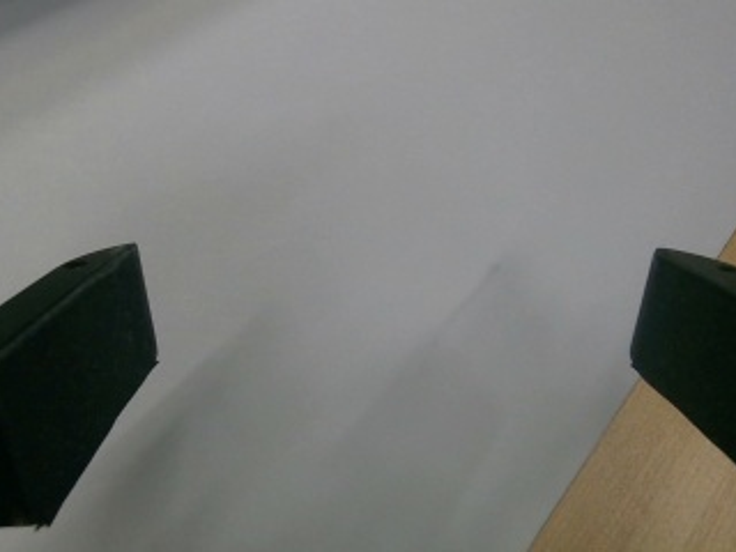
Is the spot at (x=477, y=228) less than 28 centimeters away from where the picture was taken? Answer yes or no.
Answer: Yes
Tell me if the spot at (x=723, y=426) is beyond 3 centimeters from the camera. Answer yes or no.
Answer: Yes
Which object has the greater depth, the spot at (x=210, y=42) or the spot at (x=649, y=261)?
Answer: The spot at (x=210, y=42)
farther from camera: the spot at (x=553, y=118) or the spot at (x=348, y=424)?
Answer: The spot at (x=553, y=118)
Can you tell how far the spot at (x=458, y=272) is from the camera?
Answer: About 13.6 centimeters
The spot at (x=458, y=272) to the spot at (x=723, y=426), how far?
Answer: About 7.3 centimeters
